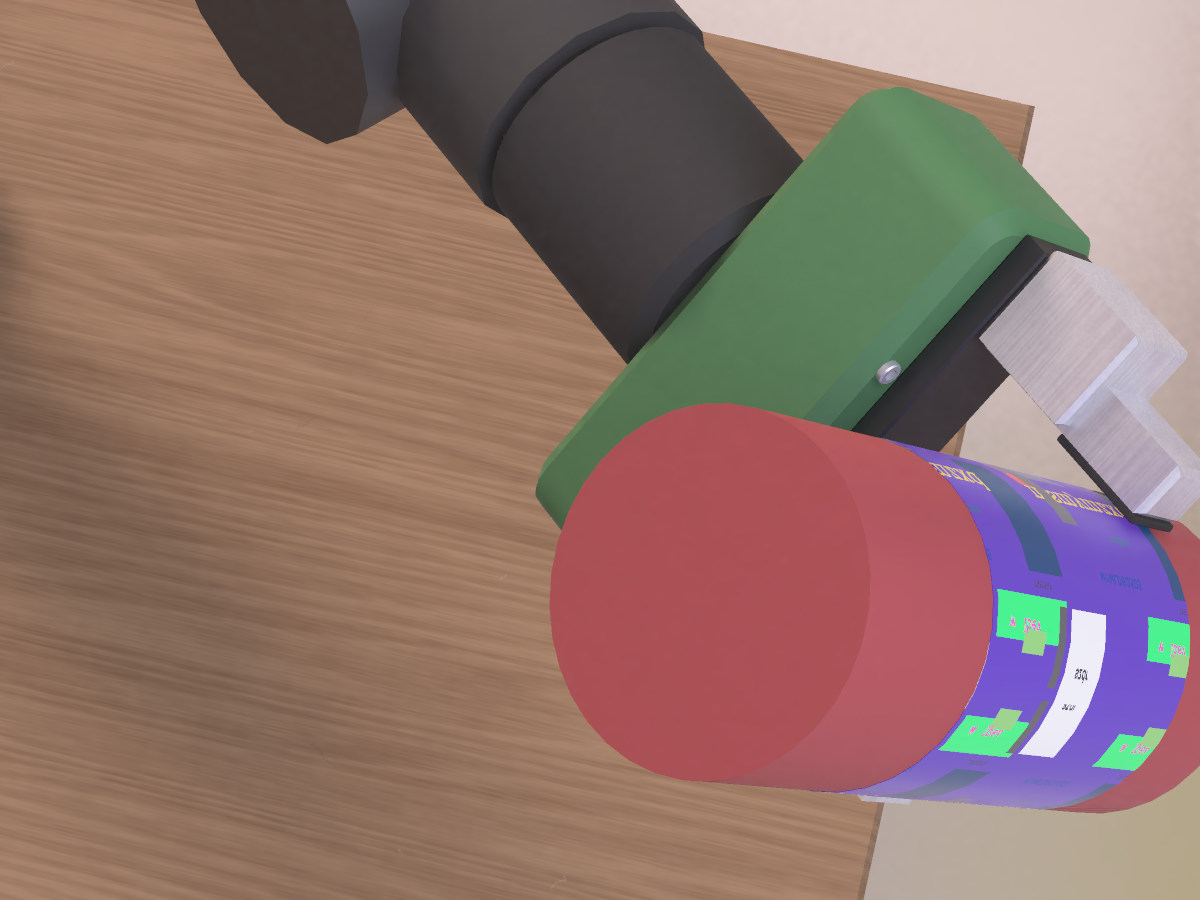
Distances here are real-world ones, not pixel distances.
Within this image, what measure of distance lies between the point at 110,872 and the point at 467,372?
0.206 m

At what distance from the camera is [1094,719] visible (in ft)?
2.065

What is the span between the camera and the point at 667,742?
57.6cm

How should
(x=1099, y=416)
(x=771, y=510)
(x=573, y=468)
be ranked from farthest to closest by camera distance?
(x=573, y=468) > (x=1099, y=416) > (x=771, y=510)

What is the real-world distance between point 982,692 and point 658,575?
58 millimetres

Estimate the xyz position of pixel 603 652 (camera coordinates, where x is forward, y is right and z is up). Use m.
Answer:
(0.585, 0.001, -0.033)

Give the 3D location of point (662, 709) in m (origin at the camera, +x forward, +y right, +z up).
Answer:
(0.577, 0.010, -0.041)

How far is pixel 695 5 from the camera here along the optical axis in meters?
2.262

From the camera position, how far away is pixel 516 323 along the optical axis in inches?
45.41

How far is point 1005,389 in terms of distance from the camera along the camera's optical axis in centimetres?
210.8

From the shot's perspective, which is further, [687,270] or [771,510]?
[687,270]

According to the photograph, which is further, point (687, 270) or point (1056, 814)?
point (1056, 814)

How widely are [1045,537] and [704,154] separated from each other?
12.5 cm

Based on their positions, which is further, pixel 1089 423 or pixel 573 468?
pixel 573 468

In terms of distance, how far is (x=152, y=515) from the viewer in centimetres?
110.1

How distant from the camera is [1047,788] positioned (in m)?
0.641

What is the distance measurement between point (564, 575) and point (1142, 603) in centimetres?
11.2

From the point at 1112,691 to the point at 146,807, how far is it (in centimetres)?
47.2

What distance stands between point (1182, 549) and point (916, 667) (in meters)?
0.110

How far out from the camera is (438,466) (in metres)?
1.119

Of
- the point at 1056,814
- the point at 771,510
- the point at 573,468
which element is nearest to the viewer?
the point at 771,510

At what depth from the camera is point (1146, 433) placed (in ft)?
2.147

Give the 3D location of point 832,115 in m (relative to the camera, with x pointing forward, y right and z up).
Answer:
(1.213, 0.077, 0.111)
